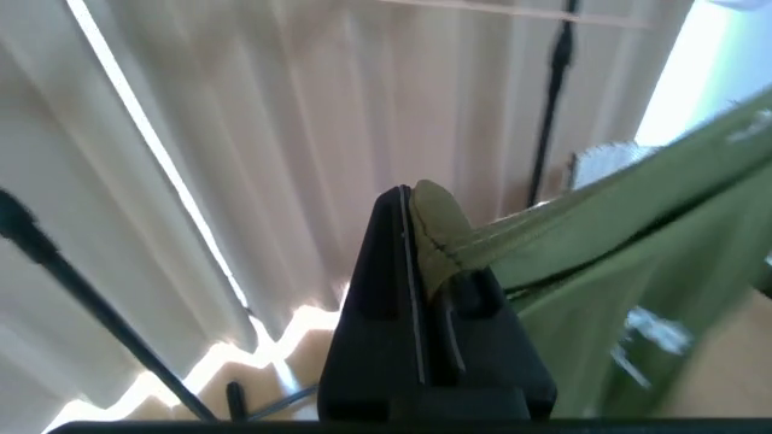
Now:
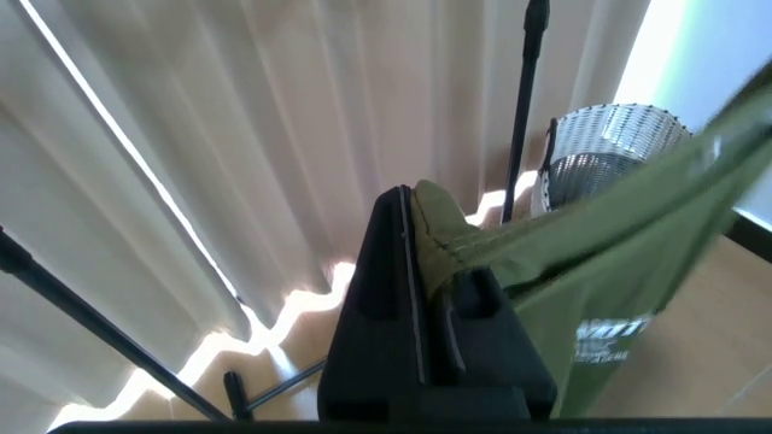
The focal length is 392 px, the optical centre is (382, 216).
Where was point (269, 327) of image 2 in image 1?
[275, 340]
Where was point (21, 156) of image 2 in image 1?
[59, 154]
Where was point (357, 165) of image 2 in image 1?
[376, 186]
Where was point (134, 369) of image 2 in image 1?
[140, 372]
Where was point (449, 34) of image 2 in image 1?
[475, 65]
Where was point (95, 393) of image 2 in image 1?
[100, 392]
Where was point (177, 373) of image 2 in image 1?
[182, 379]
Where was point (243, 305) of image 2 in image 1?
[251, 316]
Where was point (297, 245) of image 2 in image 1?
[310, 260]
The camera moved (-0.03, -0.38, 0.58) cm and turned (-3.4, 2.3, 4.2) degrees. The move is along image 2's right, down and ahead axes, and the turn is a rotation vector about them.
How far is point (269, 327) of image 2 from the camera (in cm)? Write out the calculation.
Same point in image 1: (275, 340)
Lens distortion: small
With the camera's turn undone = (275, 340) rotated by (3.4, -2.3, -4.2) degrees = (268, 324)
Parallax in y = 324 − 327 = -3 px, too small to triangulate
Depth by eye ≈ 110.4 cm
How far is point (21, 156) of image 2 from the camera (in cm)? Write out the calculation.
Same point in image 1: (59, 154)
Lens distortion: small
With the camera's turn undone = (59, 154) rotated by (3.4, -2.3, -4.2) degrees = (24, 153)
Parallax in x = 24 − 21 = 3 px, too small to triangulate
Depth by eye ≈ 60.0 cm
